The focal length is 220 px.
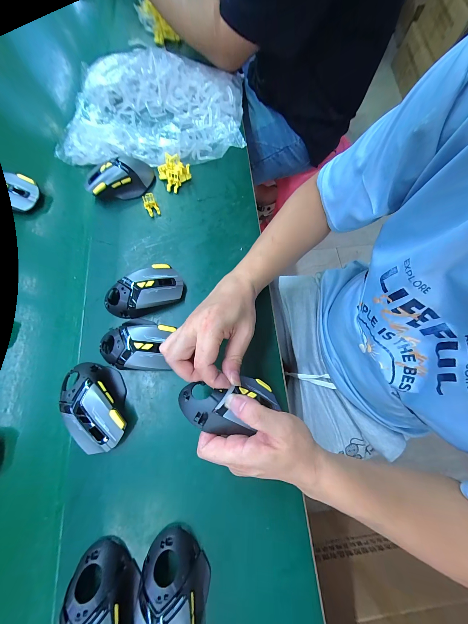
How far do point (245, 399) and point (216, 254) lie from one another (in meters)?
0.26

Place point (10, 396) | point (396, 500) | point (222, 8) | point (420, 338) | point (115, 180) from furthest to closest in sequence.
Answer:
point (222, 8)
point (115, 180)
point (10, 396)
point (420, 338)
point (396, 500)

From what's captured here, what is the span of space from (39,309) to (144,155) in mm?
342

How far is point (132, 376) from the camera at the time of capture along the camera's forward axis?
0.32 meters

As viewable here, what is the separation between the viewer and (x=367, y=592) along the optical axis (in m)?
0.53

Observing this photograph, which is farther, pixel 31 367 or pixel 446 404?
pixel 31 367

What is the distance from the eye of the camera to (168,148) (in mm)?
433

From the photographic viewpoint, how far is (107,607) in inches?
8.73

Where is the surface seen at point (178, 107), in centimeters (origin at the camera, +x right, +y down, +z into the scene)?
(-12.3, -45.3, 48.7)

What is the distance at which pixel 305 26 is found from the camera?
0.46 meters

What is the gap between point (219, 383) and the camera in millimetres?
232

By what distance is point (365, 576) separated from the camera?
56.7 centimetres

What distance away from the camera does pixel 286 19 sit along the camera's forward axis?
16.11 inches

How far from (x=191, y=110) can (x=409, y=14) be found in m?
2.10

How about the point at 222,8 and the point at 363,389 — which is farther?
the point at 222,8

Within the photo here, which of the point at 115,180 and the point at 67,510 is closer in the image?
the point at 67,510

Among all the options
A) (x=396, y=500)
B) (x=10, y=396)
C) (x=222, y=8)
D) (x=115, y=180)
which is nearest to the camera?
(x=396, y=500)

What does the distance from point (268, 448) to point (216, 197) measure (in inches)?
16.33

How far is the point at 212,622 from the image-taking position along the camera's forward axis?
24.5cm

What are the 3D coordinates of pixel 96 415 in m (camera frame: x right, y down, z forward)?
(-0.172, 0.129, 0.275)

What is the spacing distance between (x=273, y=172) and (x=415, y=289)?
2.009 feet

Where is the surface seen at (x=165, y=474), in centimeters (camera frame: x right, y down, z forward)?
(-9.0, 21.3, 28.8)

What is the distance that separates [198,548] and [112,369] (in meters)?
0.24
